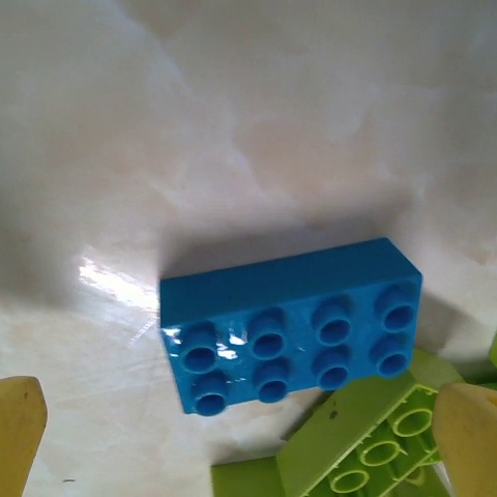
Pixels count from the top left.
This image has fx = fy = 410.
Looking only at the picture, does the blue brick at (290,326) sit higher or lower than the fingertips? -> higher
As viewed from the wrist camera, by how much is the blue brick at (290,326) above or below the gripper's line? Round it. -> up: 1 centimetre
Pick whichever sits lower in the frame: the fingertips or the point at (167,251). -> the fingertips
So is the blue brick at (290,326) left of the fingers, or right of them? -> right
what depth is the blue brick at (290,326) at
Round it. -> 10 centimetres
